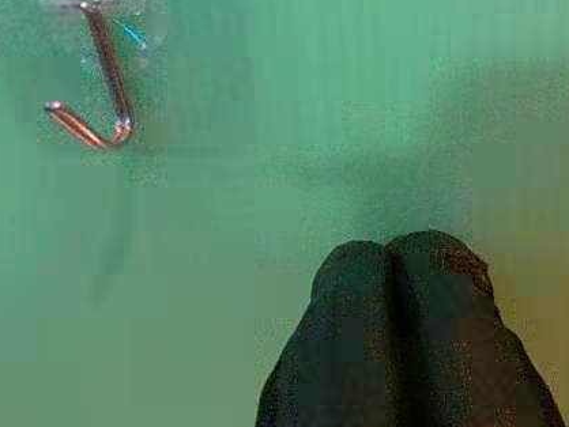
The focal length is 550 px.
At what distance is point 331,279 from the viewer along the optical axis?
85 mm

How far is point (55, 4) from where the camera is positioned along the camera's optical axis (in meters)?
0.094

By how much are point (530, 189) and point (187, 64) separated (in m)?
0.061

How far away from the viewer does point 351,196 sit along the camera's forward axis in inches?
3.85

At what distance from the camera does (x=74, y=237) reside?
11.9cm

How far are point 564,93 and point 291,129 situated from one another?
0.044m

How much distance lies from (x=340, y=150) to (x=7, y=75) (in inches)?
2.41

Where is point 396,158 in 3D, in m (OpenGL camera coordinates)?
(0.019, 0.009, -0.092)

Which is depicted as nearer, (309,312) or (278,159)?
(309,312)

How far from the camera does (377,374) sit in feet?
0.202

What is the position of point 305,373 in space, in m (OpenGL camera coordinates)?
(0.003, -0.018, -0.064)

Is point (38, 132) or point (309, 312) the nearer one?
point (309, 312)

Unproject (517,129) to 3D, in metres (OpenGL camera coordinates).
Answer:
(0.037, 0.013, -0.084)

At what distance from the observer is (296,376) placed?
0.065m

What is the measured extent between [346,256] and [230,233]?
27 millimetres

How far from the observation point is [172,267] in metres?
0.116

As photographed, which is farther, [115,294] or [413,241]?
[115,294]

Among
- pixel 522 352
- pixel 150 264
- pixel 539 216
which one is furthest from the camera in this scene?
pixel 150 264

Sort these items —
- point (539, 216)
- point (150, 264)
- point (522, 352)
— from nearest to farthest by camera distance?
point (522, 352) → point (539, 216) → point (150, 264)

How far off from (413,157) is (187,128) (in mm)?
40

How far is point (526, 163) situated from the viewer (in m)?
0.086

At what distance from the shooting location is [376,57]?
8.5cm

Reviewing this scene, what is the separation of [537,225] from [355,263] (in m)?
0.032
